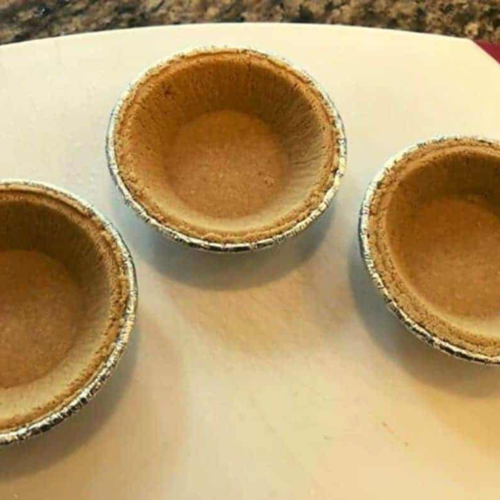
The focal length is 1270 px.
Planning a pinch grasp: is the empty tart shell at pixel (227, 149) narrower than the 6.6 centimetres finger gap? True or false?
False
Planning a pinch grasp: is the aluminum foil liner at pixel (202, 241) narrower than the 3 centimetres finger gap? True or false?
False
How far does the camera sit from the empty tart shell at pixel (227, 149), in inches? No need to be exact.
18 inches
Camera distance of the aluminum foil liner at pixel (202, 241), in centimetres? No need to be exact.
42 centimetres
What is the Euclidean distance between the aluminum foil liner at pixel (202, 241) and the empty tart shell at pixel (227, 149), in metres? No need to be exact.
0.05 metres
